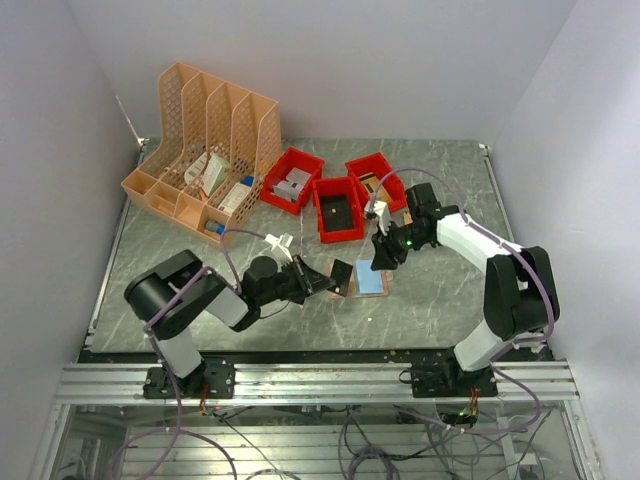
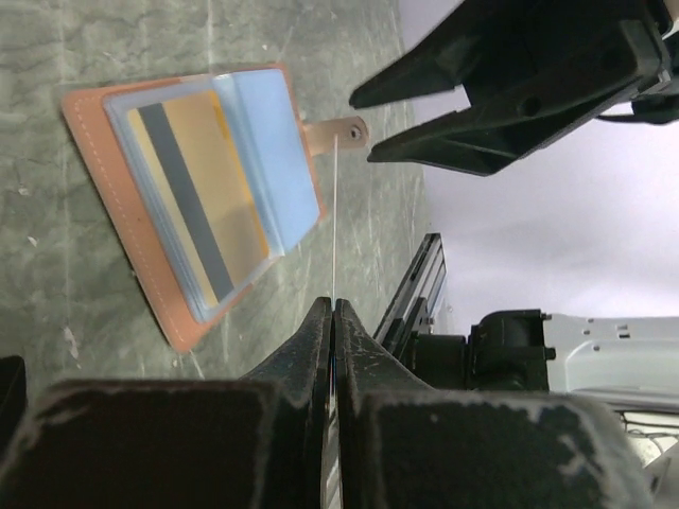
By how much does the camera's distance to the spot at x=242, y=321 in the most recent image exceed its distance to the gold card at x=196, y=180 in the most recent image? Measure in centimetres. 4.2 cm.
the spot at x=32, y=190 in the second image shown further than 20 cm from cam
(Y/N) N.
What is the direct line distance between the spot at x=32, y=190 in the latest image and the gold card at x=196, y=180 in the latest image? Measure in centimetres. 6.1 cm.
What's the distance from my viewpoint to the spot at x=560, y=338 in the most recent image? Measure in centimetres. 39.5 cm.
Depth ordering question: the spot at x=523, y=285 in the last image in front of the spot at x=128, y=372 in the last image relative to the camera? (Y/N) N.
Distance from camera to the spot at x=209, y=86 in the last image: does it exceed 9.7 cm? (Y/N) Y.
